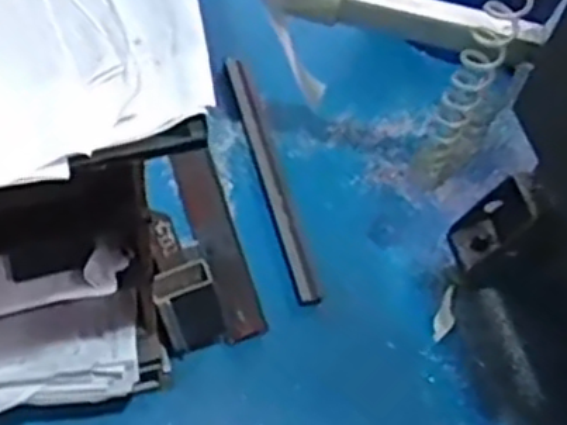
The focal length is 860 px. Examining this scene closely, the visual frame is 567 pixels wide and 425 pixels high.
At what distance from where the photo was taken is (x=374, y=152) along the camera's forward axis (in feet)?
6.48

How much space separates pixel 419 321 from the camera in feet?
5.65

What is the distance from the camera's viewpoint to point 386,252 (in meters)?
1.80

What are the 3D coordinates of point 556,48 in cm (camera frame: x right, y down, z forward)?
(40.4, -24.4, 131.9)

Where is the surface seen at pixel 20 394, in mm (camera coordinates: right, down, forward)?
(-426, 296, 1378)

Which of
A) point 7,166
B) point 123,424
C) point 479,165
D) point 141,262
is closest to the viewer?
point 7,166

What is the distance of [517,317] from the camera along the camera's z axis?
1721 millimetres

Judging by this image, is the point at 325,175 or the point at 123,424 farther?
the point at 325,175

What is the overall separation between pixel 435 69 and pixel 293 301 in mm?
704

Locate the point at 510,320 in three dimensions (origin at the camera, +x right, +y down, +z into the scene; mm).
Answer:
(437, 208, 1731)

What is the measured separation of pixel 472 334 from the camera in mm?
1721

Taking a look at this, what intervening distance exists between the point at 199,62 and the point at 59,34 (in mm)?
166

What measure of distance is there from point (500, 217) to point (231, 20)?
74.9 cm

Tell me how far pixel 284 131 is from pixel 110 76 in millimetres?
985

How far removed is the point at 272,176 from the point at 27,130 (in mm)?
982

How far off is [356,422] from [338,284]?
0.28 metres

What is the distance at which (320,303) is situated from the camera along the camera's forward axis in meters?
1.72

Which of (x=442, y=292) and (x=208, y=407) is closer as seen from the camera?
(x=208, y=407)

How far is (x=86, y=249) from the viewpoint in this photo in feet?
4.13

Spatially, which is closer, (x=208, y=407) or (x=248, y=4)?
(x=208, y=407)

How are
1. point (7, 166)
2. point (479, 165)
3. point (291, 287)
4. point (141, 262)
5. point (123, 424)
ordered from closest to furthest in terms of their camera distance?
point (7, 166) < point (141, 262) < point (123, 424) < point (291, 287) < point (479, 165)

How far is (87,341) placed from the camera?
4.548 feet

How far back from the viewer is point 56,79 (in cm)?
92.0
